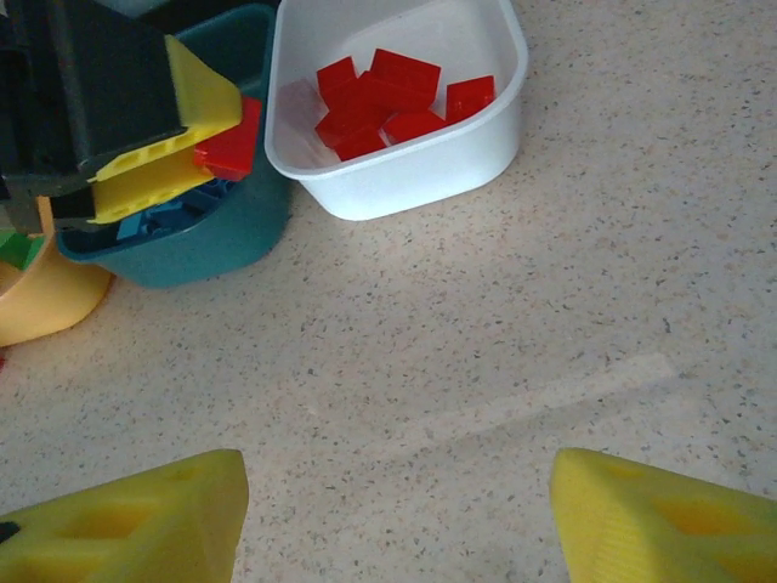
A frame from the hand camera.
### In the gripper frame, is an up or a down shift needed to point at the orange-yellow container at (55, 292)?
down

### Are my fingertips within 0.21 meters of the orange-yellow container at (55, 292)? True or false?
false

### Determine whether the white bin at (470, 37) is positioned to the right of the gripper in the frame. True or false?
true

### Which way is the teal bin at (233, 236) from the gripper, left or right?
left

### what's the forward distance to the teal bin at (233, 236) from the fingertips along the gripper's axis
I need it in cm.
about 22.3 centimeters

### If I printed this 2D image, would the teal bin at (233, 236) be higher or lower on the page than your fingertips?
higher

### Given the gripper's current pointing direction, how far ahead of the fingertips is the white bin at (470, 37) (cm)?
about 36.2 centimeters

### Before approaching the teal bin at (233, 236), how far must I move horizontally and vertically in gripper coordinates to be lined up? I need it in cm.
left by 10.4 centimeters / down by 2.9 centimeters

